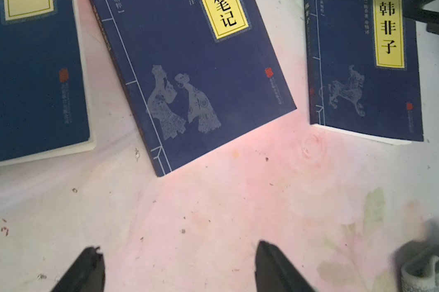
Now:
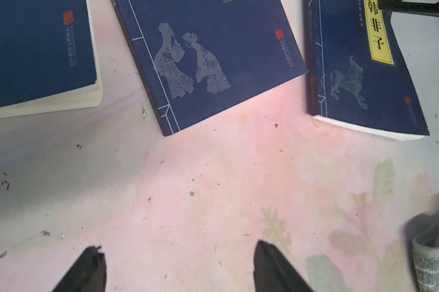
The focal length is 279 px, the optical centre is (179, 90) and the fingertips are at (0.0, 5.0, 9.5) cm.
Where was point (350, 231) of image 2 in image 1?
[339, 262]
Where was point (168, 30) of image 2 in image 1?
[161, 72]
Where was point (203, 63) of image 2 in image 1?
[195, 103]
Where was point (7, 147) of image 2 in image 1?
[6, 194]
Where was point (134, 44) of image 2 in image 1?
[128, 88]
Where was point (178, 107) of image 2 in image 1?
[170, 148]
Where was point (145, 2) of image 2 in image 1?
[139, 45]
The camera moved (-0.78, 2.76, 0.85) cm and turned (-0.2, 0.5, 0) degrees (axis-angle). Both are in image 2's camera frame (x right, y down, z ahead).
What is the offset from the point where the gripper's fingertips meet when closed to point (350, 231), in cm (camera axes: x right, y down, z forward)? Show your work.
In image 1: (339, 262)
Lens distortion: small, but non-square pixels can throw off triangulation
Estimated depth ≈ 23.8 cm
Right of the camera ≈ 14.7 cm
Down from the camera ≈ 11.3 cm
From the fingertips = (right, down, depth) - fingertips = (14.7, 11.3, 23.8) - (0.0, 5.0, 9.5) = (14.7, 6.3, 14.3) cm
Would the fingertips close on that exact spot? no
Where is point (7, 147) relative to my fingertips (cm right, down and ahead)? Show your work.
In image 1: (6, 194)
Lens distortion: small
Without the rotation = (6, 194) rotated by (0.2, -0.5, 0) degrees = (3, 193)
Disparity in y = 193 - 147 = 46 px
Pixels from centre = 193 - 90 = 103 px
Depth = (focal length * move down - pixels from centre * move ahead) / disparity = (279 * 2.76 - 103 * 0.85) / 46 = (770.04 - 87.55) / 46 = 682.49 / 46 = 14.8 cm
Right of the camera ≈ -9.1 cm
Down from the camera ≈ 2.8 cm
From the fingertips = (right, down, depth) - fingertips = (-9.1, 2.8, 14.8) - (0.0, 5.0, 9.5) = (-9.1, -2.2, 5.3) cm
Would the fingertips close on that exact spot? no
